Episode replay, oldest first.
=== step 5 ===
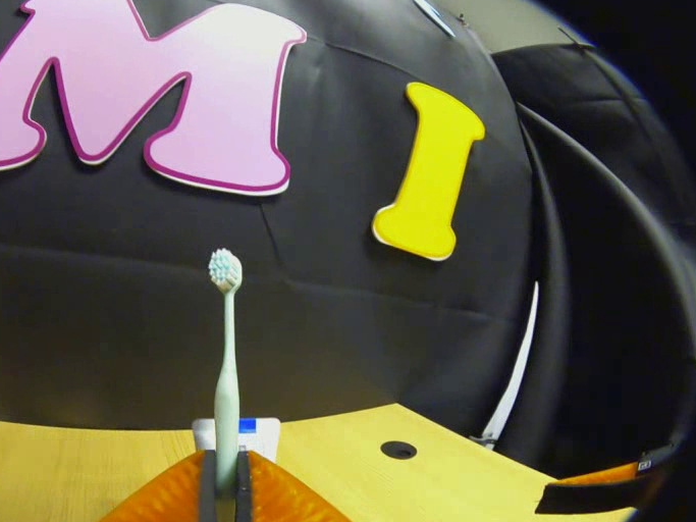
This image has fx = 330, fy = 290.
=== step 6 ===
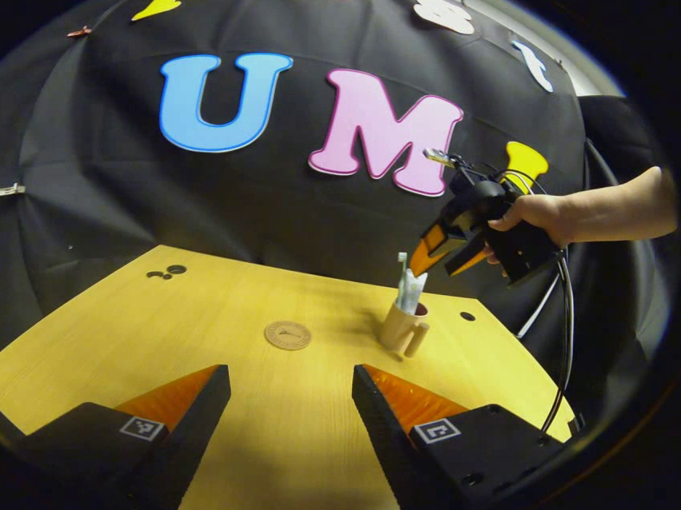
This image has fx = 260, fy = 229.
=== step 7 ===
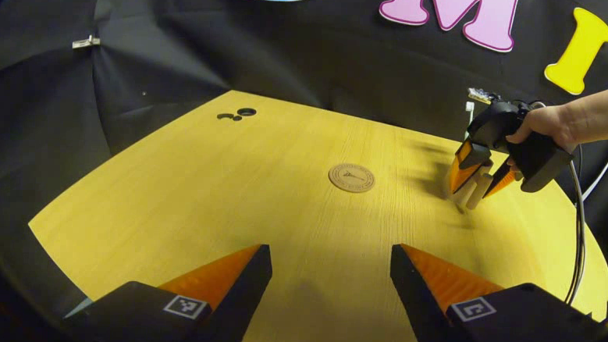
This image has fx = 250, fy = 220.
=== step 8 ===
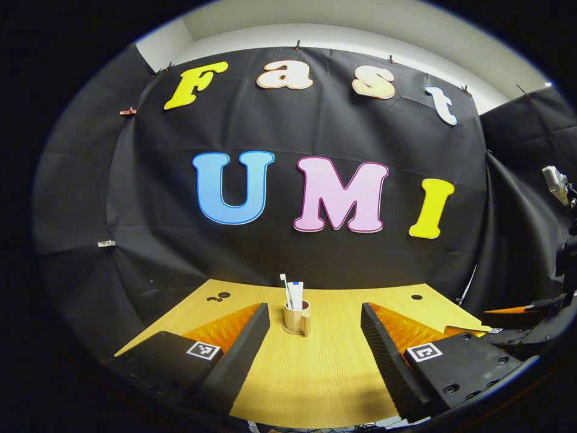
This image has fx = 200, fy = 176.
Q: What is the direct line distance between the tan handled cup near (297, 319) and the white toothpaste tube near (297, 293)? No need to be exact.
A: 10 centimetres.
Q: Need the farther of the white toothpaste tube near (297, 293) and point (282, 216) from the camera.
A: Point (282, 216).
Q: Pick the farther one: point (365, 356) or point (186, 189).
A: Point (186, 189).
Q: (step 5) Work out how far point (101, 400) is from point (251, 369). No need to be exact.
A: 18 centimetres.
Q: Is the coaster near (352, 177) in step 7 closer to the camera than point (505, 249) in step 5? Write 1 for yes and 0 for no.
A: 1
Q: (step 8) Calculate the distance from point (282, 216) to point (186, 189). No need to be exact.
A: 42 centimetres.
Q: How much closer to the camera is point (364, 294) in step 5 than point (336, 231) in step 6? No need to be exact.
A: 23 centimetres.
